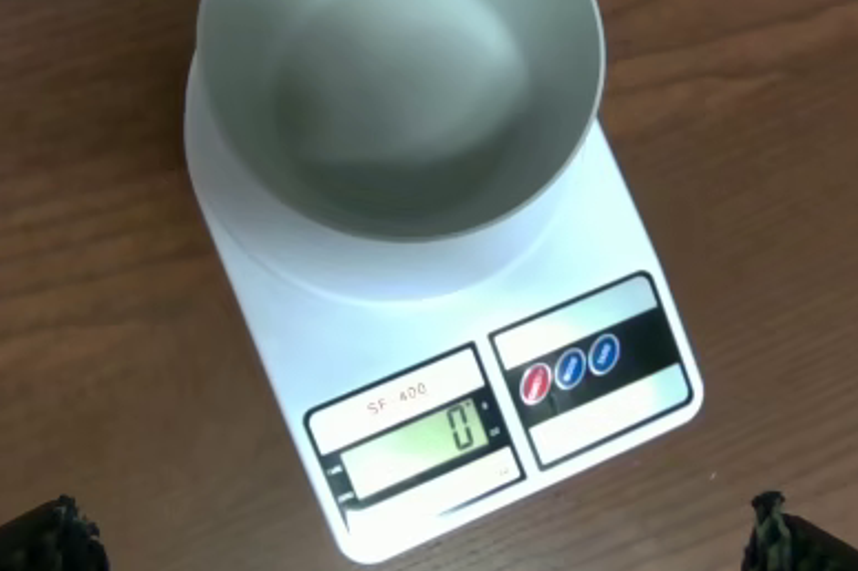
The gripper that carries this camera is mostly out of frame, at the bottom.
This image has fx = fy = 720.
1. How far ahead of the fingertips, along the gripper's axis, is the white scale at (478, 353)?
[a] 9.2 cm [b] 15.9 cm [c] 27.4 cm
b
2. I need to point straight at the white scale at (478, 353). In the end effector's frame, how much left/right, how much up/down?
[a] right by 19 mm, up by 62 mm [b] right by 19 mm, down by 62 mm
b
